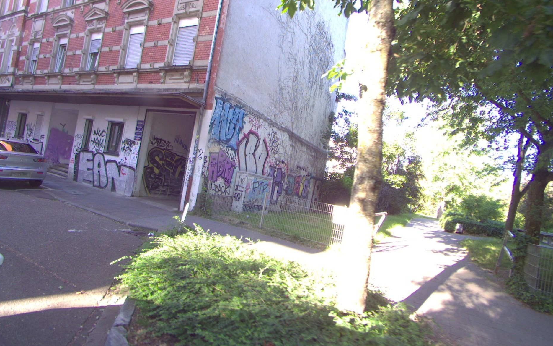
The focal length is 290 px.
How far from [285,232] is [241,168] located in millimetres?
3965

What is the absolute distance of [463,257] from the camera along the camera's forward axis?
10.6 meters

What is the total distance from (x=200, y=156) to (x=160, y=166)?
3.37 meters

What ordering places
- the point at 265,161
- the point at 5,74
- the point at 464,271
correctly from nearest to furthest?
1. the point at 464,271
2. the point at 265,161
3. the point at 5,74

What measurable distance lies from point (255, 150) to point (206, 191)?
320 cm

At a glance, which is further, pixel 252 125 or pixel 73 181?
pixel 73 181

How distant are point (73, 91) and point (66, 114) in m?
2.30

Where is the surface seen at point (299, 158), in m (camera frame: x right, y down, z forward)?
(1.29, -0.78, 16.20)

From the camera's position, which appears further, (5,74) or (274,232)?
(5,74)

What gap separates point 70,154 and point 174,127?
7231 mm

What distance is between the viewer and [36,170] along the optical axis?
9472mm

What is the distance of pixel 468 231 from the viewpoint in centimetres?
2127

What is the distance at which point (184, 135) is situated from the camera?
514 inches

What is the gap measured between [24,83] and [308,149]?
1635 centimetres

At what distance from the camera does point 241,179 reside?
1118 centimetres

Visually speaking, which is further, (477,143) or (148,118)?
(477,143)

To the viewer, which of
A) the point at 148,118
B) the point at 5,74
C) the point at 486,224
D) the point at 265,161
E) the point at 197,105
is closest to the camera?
the point at 197,105

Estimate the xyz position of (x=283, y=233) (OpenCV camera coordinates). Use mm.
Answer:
(198, 1696, 8386)

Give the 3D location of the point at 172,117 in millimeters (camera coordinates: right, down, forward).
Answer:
(-4389, -2242, 12348)

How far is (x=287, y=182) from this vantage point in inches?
599

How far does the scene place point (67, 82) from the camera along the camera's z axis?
1437 cm

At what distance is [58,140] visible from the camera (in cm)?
1502

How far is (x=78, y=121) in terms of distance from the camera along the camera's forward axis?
13.4 meters
